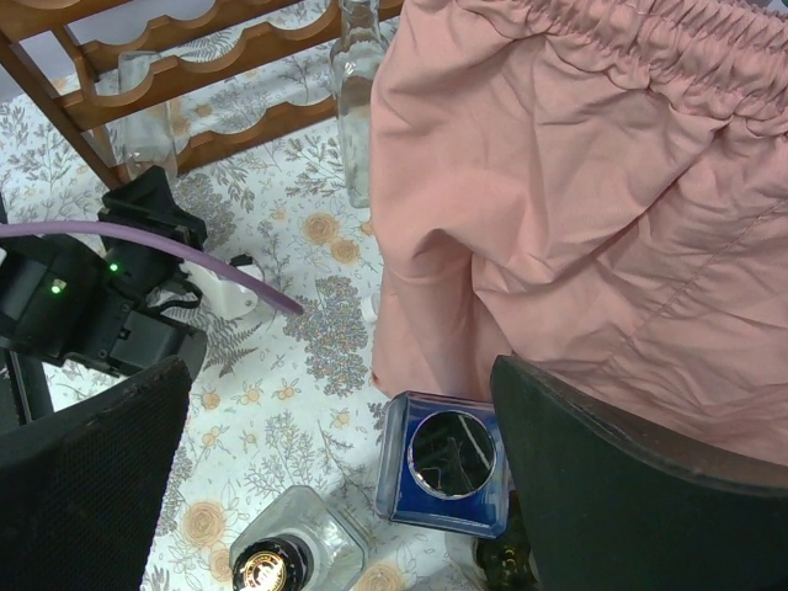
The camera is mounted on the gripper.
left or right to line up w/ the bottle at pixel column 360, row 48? The bottle at pixel column 360, row 48 lies to the gripper's right.
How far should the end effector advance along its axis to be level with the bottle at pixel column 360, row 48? In the gripper's forward direction, the gap from the tips to the bottle at pixel column 360, row 48 measures 0.349 metres.
